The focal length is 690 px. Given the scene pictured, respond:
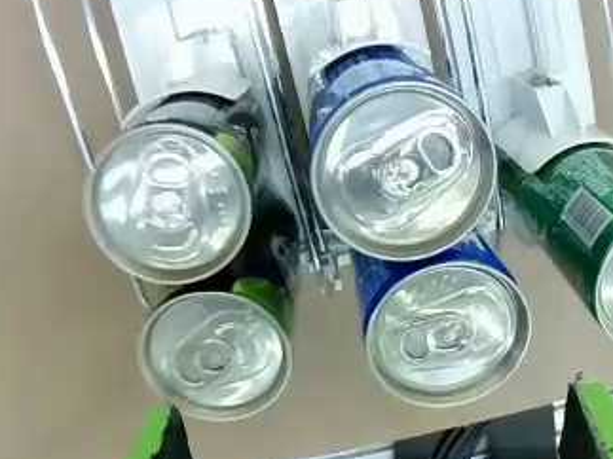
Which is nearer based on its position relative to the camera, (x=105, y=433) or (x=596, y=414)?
(x=596, y=414)

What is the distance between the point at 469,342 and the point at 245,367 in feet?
0.248

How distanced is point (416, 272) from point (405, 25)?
0.488 feet

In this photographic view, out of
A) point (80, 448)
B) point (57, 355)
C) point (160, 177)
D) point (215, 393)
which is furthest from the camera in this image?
point (80, 448)

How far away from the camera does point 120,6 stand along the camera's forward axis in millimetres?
298

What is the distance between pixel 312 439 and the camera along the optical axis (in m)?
0.393

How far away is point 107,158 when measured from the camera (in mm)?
205

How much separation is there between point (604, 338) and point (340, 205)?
252mm

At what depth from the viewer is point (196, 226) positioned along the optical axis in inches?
8.31

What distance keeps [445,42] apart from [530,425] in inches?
14.99

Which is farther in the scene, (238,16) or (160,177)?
(238,16)

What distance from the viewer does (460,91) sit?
1.018ft

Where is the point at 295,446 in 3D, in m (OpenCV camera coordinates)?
(-0.007, 0.129, 0.395)

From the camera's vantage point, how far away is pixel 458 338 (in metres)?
0.206

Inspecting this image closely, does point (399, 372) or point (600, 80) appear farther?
point (600, 80)

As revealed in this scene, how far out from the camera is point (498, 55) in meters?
0.305

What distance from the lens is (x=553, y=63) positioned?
0.306 metres

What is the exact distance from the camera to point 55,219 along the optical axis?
1.122ft

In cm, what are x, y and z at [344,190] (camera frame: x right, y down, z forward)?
(1.0, -1.1, 18.8)

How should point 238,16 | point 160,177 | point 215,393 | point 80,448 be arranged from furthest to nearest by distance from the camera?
point 80,448 > point 238,16 > point 215,393 > point 160,177

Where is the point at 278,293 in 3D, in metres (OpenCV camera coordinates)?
(-0.010, 0.022, 0.238)

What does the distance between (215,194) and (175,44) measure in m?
0.125

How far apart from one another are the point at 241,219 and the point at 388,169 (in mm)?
50
